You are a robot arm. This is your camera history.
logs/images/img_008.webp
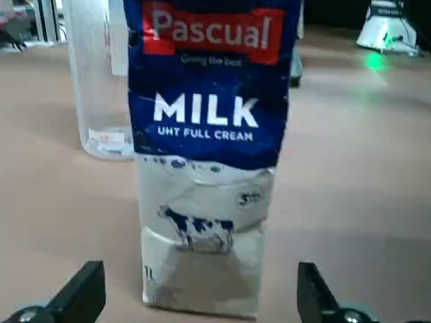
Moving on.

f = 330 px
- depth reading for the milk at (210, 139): 5.7 inches
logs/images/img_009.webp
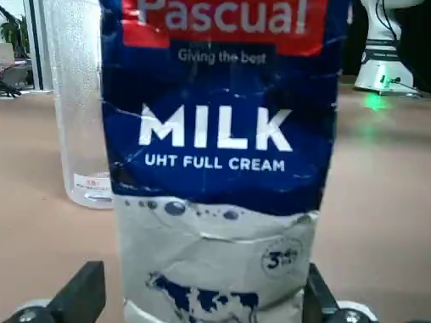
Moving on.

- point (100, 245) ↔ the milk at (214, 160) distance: 7.8 inches
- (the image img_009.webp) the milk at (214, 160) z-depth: 3.8 inches
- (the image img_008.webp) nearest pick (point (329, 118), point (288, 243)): point (288, 243)
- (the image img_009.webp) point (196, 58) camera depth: 3.6 inches
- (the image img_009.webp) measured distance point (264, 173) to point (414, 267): 8.7 inches
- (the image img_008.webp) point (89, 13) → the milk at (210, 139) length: 8.7 inches
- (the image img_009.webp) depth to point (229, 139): 3.7 inches
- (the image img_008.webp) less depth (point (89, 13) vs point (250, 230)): point (250, 230)
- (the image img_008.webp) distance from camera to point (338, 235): 10.9 inches
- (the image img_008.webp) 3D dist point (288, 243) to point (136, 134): 6.7 inches
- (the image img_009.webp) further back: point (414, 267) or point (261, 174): point (414, 267)
